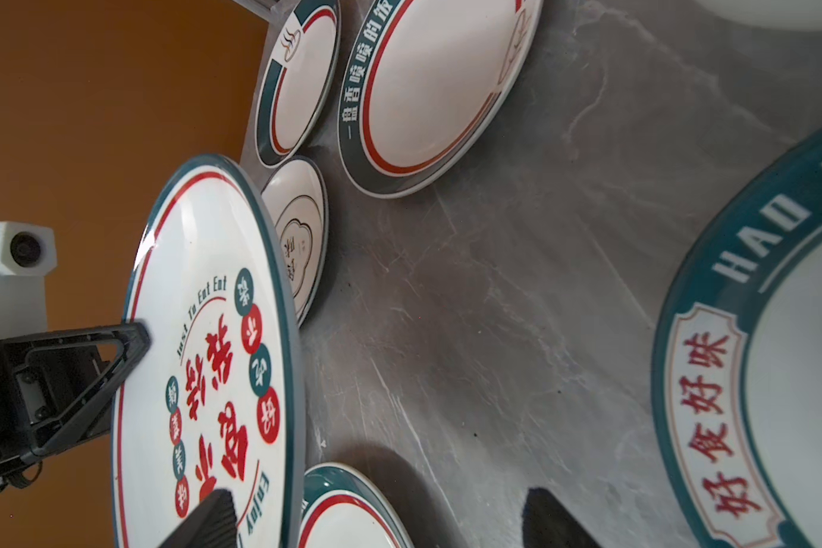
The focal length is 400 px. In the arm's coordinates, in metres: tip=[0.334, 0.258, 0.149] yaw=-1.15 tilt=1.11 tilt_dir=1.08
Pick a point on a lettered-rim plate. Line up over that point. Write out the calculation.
Lettered-rim plate: pixel (800, 203)
Going straight down, the gripper lands at: (613, 466)
Error right in the picture ≈ 0.080 m
Error up in the picture ≈ 0.084 m
Picture right, in the arm's axes = (cos(yaw), sin(yaw)) = (cos(-1.15), sin(-1.15)) = (0.408, -0.913)
Picture up, in the arm's axes = (-sin(yaw), cos(yaw)) = (0.913, 0.408)
Move = error right × picture right + error up × picture up = 0.080 × (0.408, -0.913) + 0.084 × (0.913, 0.408) = (0.109, -0.039) m
New position = tip + move = (0.334, 0.258) + (0.109, -0.039) = (0.443, 0.219) m
Length of the move = √(0.109² + (-0.039)²) = 0.116 m
Lined up to begin with (within 0.02 m)? 0.116 ≥ 0.02, so no
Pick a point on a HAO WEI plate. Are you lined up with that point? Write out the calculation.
HAO WEI plate: pixel (808, 379)
Going straight down, the gripper lands at: (613, 466)
Error right in the picture ≈ 0.068 m
Error up in the picture ≈ 0.030 m
Picture right, in the arm's axes = (cos(yaw), sin(yaw)) = (cos(-1.15), sin(-1.15)) = (0.408, -0.913)
Picture up, in the arm's axes = (-sin(yaw), cos(yaw)) = (0.913, 0.408)
Move = error right × picture right + error up × picture up = 0.068 × (0.408, -0.913) + 0.030 × (0.913, 0.408) = (0.055, -0.050) m
New position = tip + move = (0.334, 0.258) + (0.055, -0.050) = (0.389, 0.208) m
Length of the move = √(0.055² + (-0.050)²) = 0.074 m
Lined up (within 0.02 m)? 0.074 ≥ 0.02, so no
